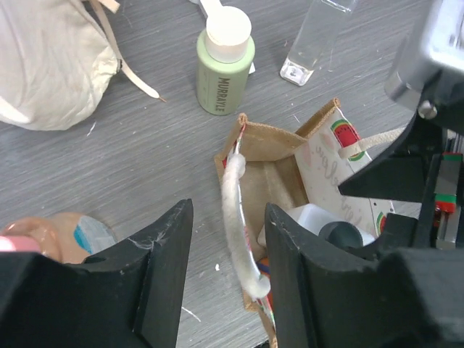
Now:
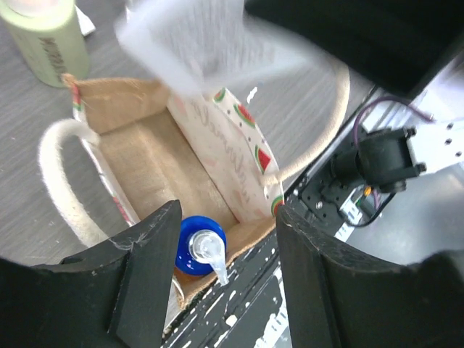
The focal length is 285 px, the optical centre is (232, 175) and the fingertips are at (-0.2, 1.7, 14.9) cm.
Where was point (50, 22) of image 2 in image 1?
[234, 68]
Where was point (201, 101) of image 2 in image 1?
[334, 156]
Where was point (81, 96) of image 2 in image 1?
[243, 132]
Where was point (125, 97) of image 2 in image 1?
[274, 143]
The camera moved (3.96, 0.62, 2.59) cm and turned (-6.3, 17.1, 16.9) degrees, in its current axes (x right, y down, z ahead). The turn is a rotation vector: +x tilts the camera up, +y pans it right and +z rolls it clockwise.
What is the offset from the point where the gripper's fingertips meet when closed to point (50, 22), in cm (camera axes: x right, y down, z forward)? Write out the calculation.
Match in image 1: (234, 68)
Lens distortion: small
With the camera's turn undone = (234, 68) rotated by (6.3, -17.1, -16.9) degrees = (105, 41)
Disparity in x = 105 - 50 = 55 px
Pixels from centre = 105 - 232 = -127 px
Depth = (focal length * move right - pixels from centre * move ahead) / disparity = (285 * 3.96 - (-127) * 2.59) / 55 = (1128.6 - (-328.93)) / 55 = 1457.53 / 55 = 26.5 cm
Right of the camera ~ -17.2 cm
Down from the camera ~ -14.4 cm
From the fingertips = (right, down, depth) - fingertips = (-17.2, -14.4, 26.5) - (-0.2, 1.7, 14.9) = (-17.0, -16.1, 11.6) cm
If I closed now, would that point be between the fingertips? no
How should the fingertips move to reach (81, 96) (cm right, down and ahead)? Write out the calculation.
Match in image 1: (243, 132)
Lens distortion: small
With the camera's turn undone = (243, 132) rotated by (6.3, -17.1, -16.9) degrees = (138, 109)
Disparity in x = 138 - 81 = 57 px
Pixels from centre = 138 - 232 = -94 px
Depth = (focal length * move right - pixels from centre * move ahead) / disparity = (285 * 3.96 - (-94) * 2.59) / 57 = (1128.6 - (-243.46)) / 57 = 1372.06 / 57 = 24.1 cm
Right of the camera = (x - centre x) * depth / focal length = (81 - 232) * 24.1 / 285 = -12.8 cm
Down from the camera = (y - centre y) * depth / focal length = (96 - 175) * 24.1 / 285 = -6.7 cm
From the fingertips = (right, down, depth) - fingertips = (-12.8, -6.7, 24.1) - (-0.2, 1.7, 14.9) = (-12.6, -8.4, 9.2) cm
If I closed now, would that point be between the fingertips? no
